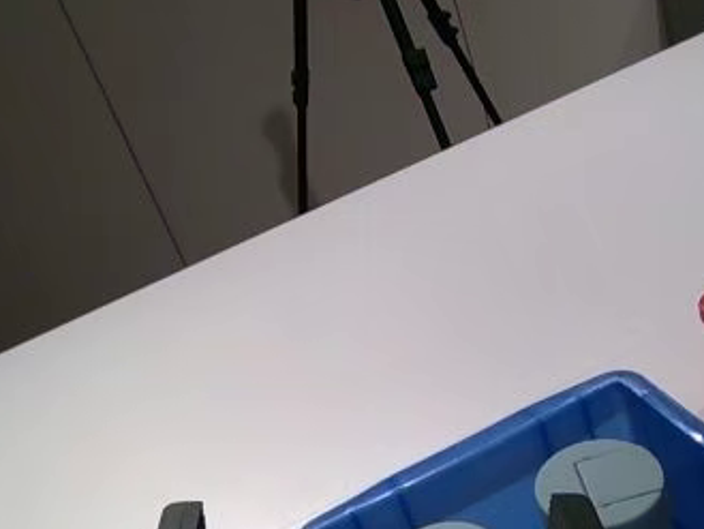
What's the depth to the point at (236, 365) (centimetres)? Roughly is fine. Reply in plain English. The z-distance from the camera to the point at (236, 365) is 71 centimetres.
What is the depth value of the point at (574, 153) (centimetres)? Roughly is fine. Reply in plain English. From the viewpoint of this photo, the point at (574, 153) is 86 centimetres away.
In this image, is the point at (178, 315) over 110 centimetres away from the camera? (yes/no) no
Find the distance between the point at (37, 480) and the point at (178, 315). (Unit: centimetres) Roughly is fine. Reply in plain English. Between the point at (37, 480) and the point at (178, 315), the distance is 24 centimetres.
